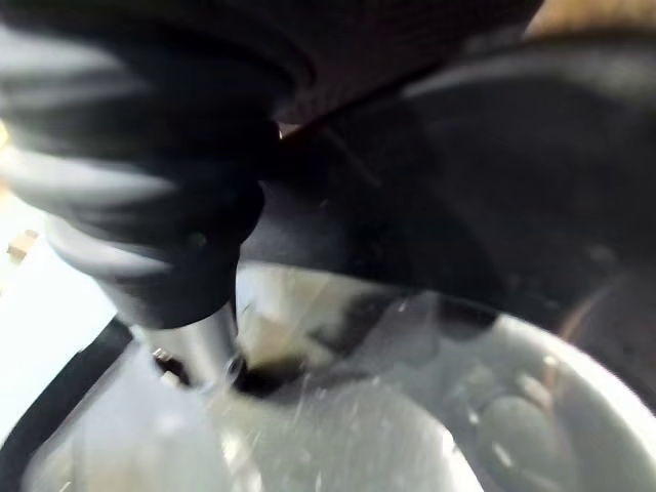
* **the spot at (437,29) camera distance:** 7.9 cm.
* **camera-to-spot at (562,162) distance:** 10.0 cm.
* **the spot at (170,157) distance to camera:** 6.3 cm.
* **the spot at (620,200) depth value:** 10.1 cm.
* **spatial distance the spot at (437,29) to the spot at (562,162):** 5.7 cm.
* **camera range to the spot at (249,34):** 5.6 cm.
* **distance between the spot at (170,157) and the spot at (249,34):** 2.6 cm.
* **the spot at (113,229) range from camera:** 6.1 cm.
